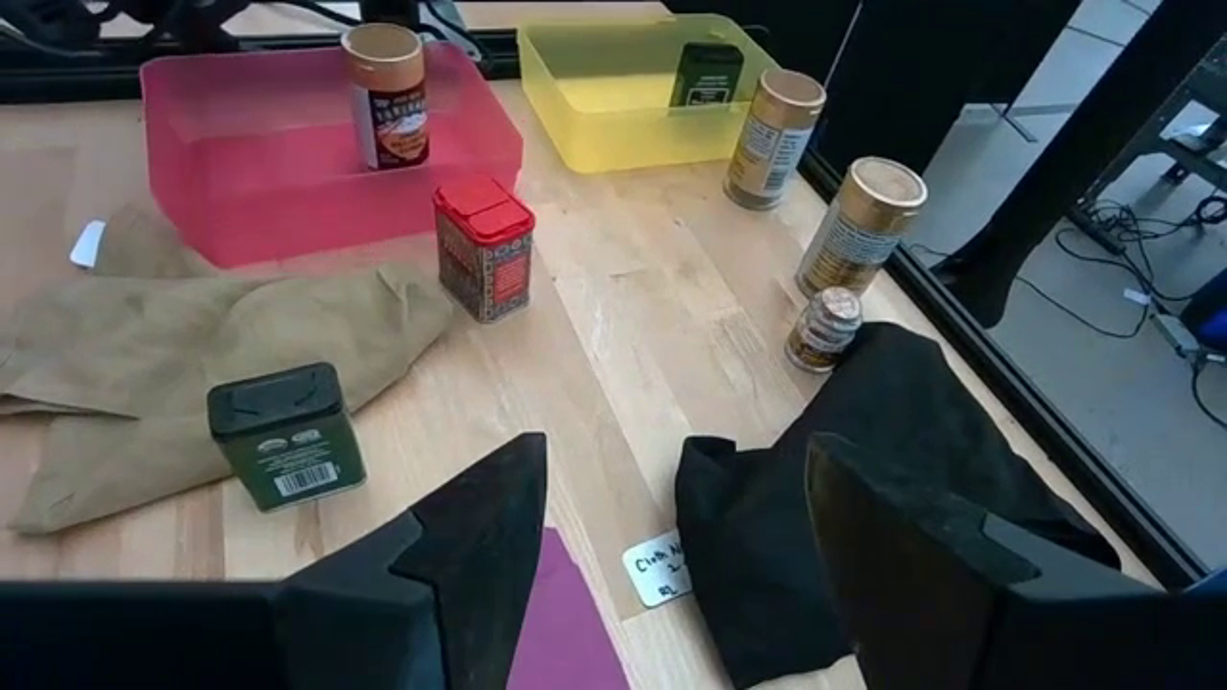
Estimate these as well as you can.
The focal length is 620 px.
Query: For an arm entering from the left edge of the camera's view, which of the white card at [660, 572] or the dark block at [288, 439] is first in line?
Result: The dark block.
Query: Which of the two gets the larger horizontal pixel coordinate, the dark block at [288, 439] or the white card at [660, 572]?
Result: The white card.
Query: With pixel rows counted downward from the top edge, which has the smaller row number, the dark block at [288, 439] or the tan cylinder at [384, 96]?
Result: The tan cylinder.
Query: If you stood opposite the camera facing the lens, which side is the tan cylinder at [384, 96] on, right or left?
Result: Right.
